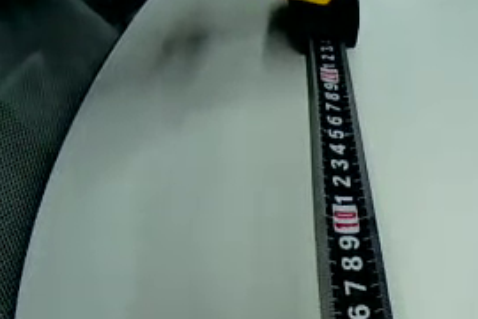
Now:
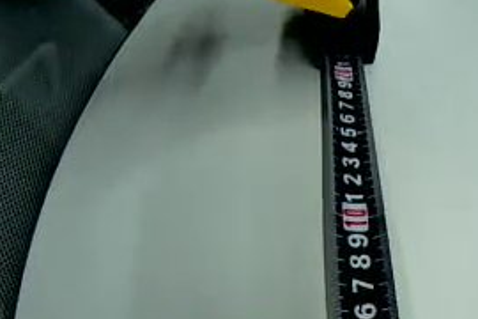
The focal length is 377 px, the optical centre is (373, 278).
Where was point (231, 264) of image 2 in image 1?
[224, 240]
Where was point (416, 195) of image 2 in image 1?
[400, 168]
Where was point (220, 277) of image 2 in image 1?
[214, 253]
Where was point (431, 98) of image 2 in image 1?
[412, 80]
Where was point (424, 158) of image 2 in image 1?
[406, 134]
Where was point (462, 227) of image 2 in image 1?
[445, 196]
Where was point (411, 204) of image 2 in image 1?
[395, 177]
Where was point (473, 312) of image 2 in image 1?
[458, 275]
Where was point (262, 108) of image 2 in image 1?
[251, 97]
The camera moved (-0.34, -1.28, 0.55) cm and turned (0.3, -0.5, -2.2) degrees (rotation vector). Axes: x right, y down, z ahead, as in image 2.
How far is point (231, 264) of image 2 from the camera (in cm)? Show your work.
Same point in image 1: (224, 240)
Lens distortion: too large to triangulate
Depth by eye ≈ 15.5 cm
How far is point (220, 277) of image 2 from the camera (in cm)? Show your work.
Same point in image 1: (214, 253)
Lens distortion: too large to triangulate
Depth by eye ≈ 15.3 cm
